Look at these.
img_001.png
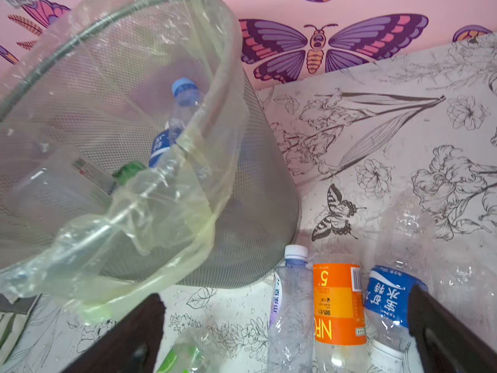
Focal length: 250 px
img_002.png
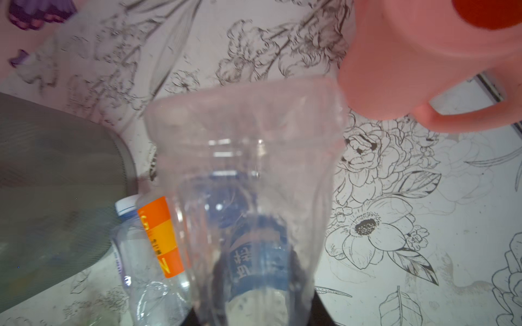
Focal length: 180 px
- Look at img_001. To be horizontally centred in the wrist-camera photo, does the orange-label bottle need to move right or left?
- left
